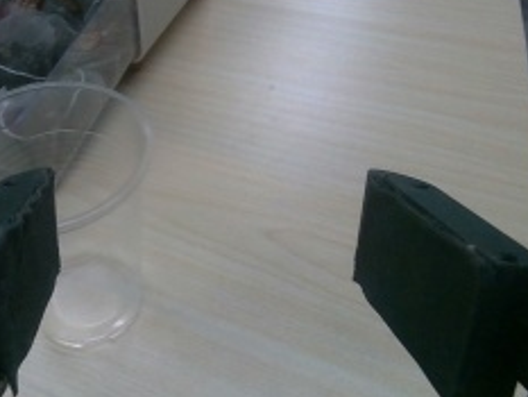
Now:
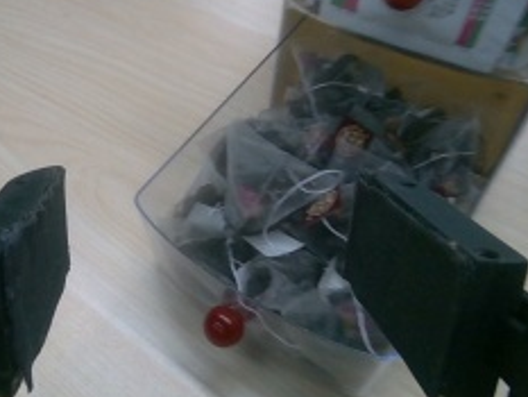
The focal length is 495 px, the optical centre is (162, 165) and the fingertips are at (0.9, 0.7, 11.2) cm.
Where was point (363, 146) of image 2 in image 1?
[37, 8]
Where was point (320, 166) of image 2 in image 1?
out of view
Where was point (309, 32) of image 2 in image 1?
out of view
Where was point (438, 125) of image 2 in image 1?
out of view
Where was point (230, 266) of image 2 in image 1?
out of view
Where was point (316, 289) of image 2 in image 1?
out of view
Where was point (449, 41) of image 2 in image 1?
out of view
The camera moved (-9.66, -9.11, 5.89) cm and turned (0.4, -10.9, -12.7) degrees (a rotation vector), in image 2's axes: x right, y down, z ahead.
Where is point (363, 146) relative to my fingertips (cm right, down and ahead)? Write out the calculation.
In image 1: (37, 8)
Lens distortion: small
Without the rotation = (37, 8) rotated by (-0.4, 10.9, 12.7) degrees = (169, 2)
Shift in x = 169 - 363 = -194 px
Pixels from centre = 169 - 162 = 7 px
Depth = (focal length * move right - pixels from centre * move ahead) / shift = (495 * (-9.66) - 7 * 5.89) / (-194) = (-4781.7 - 41.23) / (-194) = -4822.93 / (-194) = 24.9 cm
Right of the camera = (x - centre x) * depth / focal length = (363 - 162) * 24.9 / 495 = 10.1 cm
Down from the camera = (y - centre y) * depth / focal length = (146 - 165) * 24.9 / 495 = -1.0 cm
Offset = (right, down, depth) - fingertips = (10.1, -1.0, 24.9) - (0.9, 0.7, 11.2) = (9.2, -1.7, 13.7) cm
Between the fingers? no
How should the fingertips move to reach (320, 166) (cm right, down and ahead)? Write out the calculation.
In image 1: out of view, so can't triangulate
Depth ≈ 23.6 cm
Right of the camera = (x - centre x) * depth / focal length = (320 - 162) * 23.6 / 495 = 7.5 cm
Down from the camera = (y - centre y) * depth / focal length = (166 - 165) * 23.6 / 495 = 0.0 cm
Offset = (right, down, depth) - fingertips = (7.5, 0.0, 23.6) - (0.9, 0.7, 11.2) = (6.6, -0.7, 12.4) cm
Between the fingers? no
